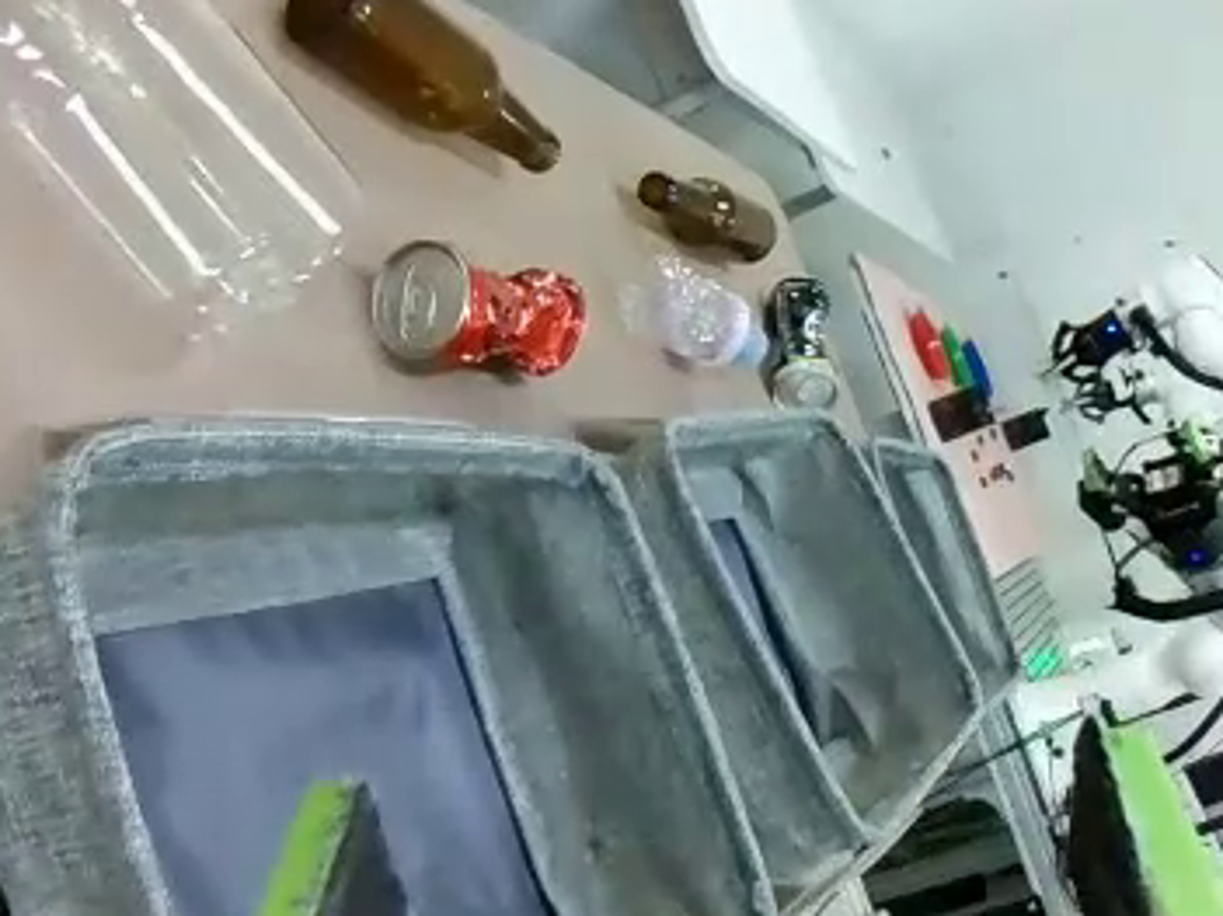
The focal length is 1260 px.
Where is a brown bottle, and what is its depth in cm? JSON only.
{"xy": [350, 12], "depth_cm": 54.7}
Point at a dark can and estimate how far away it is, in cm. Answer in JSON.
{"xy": [799, 308], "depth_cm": 106.0}
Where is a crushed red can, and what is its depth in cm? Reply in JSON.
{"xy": [444, 311], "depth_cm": 53.0}
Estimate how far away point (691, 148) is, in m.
1.086
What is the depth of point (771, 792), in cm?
54.5
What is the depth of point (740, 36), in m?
1.450
